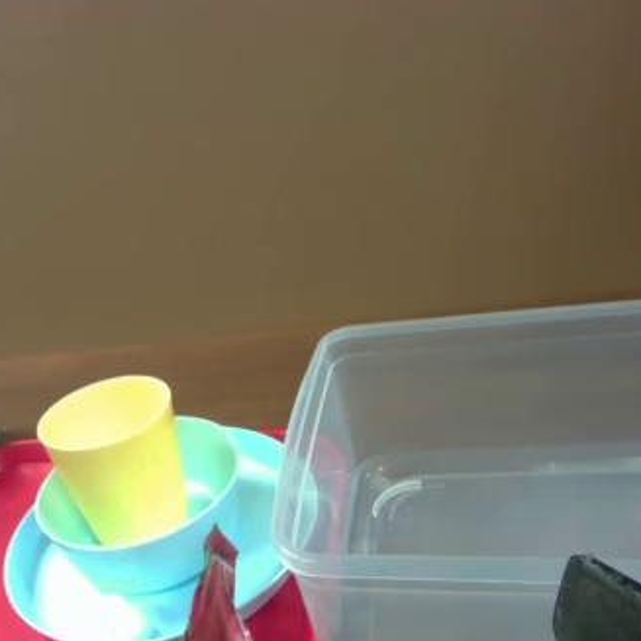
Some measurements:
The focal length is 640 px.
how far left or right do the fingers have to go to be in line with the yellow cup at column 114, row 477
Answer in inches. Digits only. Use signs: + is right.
-2.8
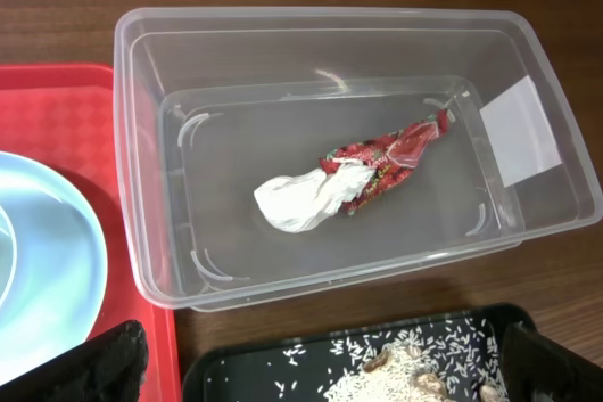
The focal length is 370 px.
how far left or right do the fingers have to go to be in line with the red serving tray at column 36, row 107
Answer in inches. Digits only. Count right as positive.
-9.1
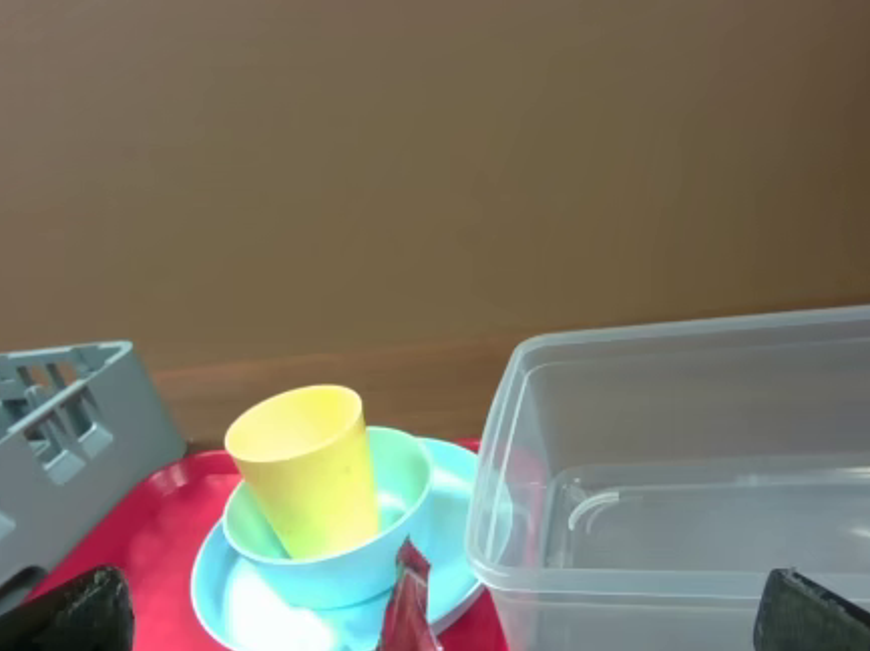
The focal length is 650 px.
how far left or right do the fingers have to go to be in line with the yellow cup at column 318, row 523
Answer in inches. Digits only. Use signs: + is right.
-2.6
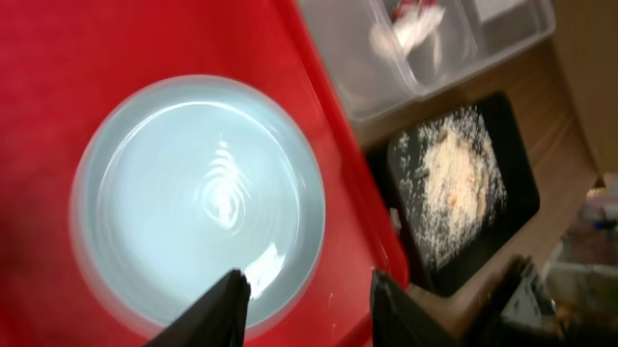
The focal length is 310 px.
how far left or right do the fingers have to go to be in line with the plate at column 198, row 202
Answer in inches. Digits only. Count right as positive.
-3.4
